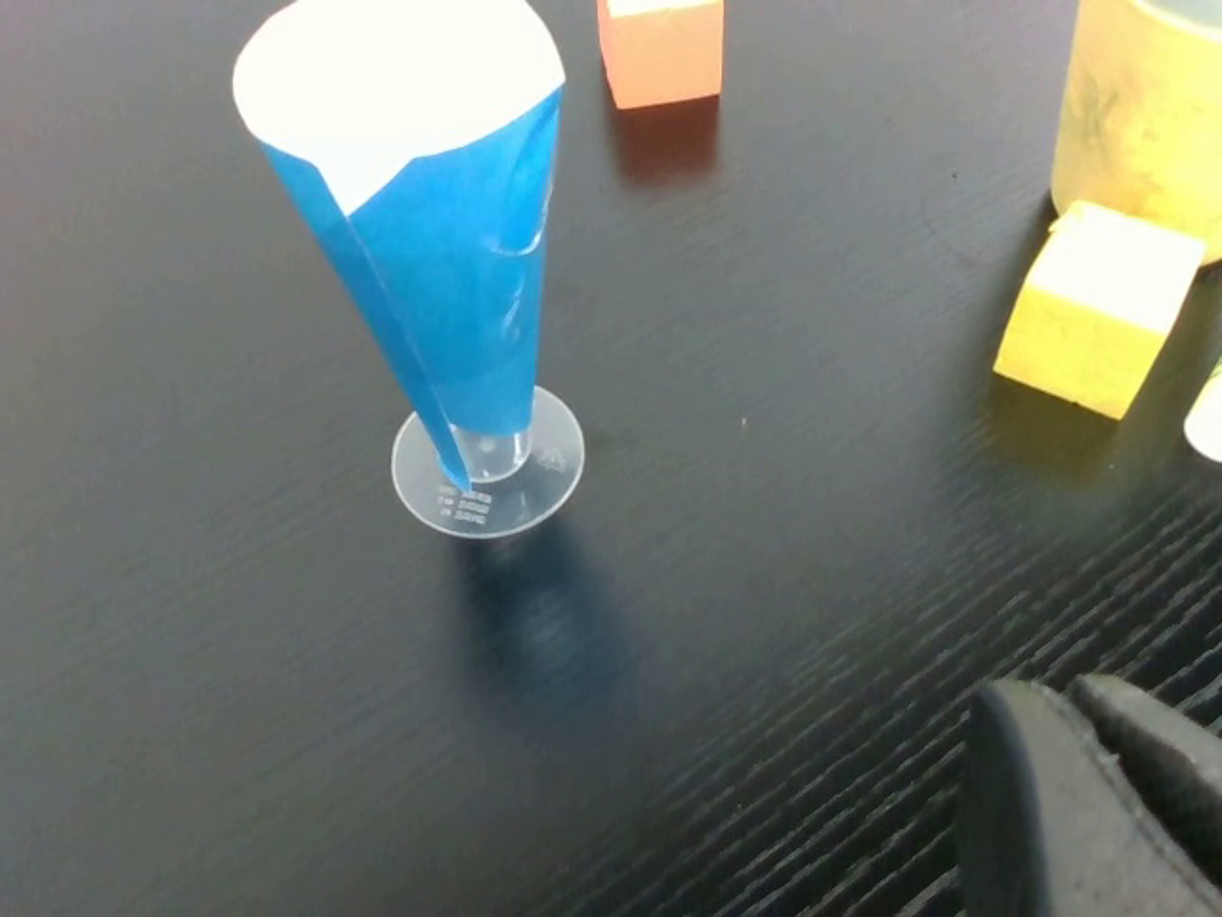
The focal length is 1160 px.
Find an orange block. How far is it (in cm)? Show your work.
Pixel: (659, 46)
Endpoints: (604, 54), (722, 54)
Apparent span = 722 − 604 = 118 px
Real span ≈ 3.9 cm
Depth = focal length × real span ÷ apparent span = 1160 × 3.9 ÷ 118 = 38.3 cm
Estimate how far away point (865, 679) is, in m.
0.274
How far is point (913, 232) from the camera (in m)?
0.362
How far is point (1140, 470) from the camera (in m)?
0.305
